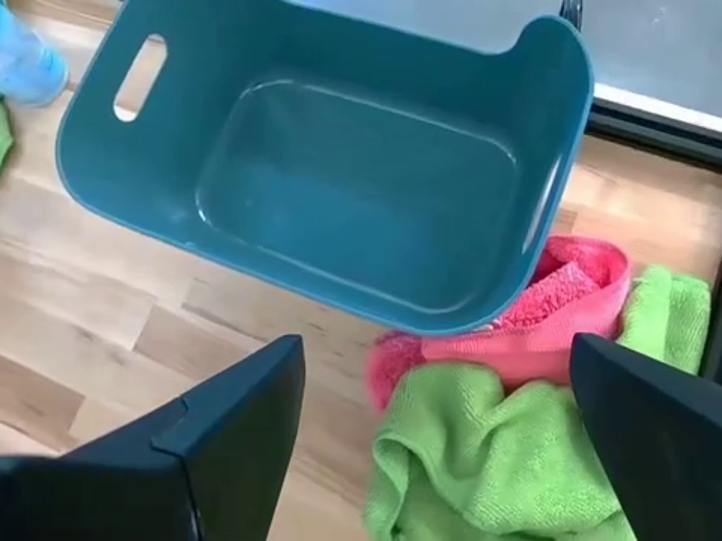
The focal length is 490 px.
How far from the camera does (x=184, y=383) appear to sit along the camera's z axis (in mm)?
372

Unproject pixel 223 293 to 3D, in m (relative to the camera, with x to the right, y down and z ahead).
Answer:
(-0.104, 0.018, 0.381)

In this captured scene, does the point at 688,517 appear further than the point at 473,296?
No

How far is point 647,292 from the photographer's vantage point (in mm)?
283

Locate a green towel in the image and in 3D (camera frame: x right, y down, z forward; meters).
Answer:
(488, 450), at (0.072, 0.101, 0.269)

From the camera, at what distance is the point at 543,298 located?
28.5 centimetres

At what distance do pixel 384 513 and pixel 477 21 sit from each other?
0.37 metres

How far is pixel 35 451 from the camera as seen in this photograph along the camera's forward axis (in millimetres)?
383

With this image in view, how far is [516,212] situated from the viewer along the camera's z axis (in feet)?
1.10

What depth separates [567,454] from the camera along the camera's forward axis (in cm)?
26.6

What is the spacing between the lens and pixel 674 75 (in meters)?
0.34

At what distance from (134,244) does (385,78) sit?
237mm

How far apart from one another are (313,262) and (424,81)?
0.504ft

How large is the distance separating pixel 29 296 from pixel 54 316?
30 millimetres

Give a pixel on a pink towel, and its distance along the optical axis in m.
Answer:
(569, 293), 0.286 m

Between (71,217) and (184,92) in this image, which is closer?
(184,92)

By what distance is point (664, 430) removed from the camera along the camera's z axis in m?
0.07

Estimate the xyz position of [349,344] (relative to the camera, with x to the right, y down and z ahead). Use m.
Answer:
(-0.007, 0.054, 0.354)

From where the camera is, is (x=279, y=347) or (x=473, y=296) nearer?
(x=279, y=347)
